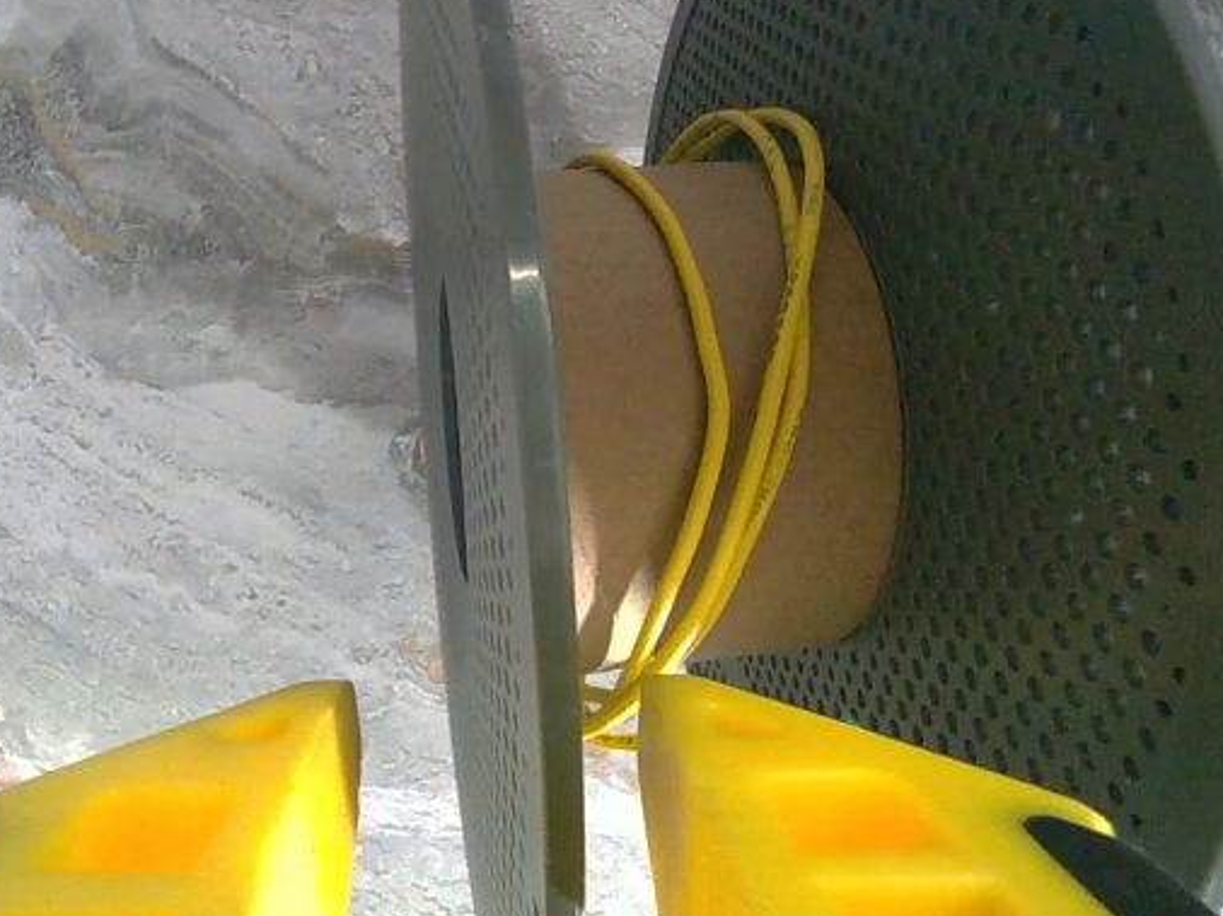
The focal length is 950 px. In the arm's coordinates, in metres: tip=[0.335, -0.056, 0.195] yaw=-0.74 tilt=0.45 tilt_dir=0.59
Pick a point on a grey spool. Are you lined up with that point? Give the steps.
Grey spool: pixel (1050, 276)
Spot straight below the gripper: (494, 728)
Error right in the image ~ 0.062 m
Error up in the image ~ 0.046 m
Image right, in the arm's axes = (cos(yaw), sin(yaw)) = (cos(-0.74), sin(-0.74)) = (0.738, -0.674)
Image up, in the arm's axes = (-sin(yaw), cos(yaw)) = (0.674, 0.738)
Move = error right * image right + error up * image up = 0.062 * (0.738, -0.674) + 0.046 * (0.674, 0.738) = (0.077, -0.008) m
Target = tip + move = (0.335, -0.056) + (0.077, -0.008) = (0.412, -0.064) m
Distance to move = sqrt(0.077**2 + (-0.008)**2) = 0.077 m
Lined up (within 0.02 m)? 0.077 >= 0.02, so no
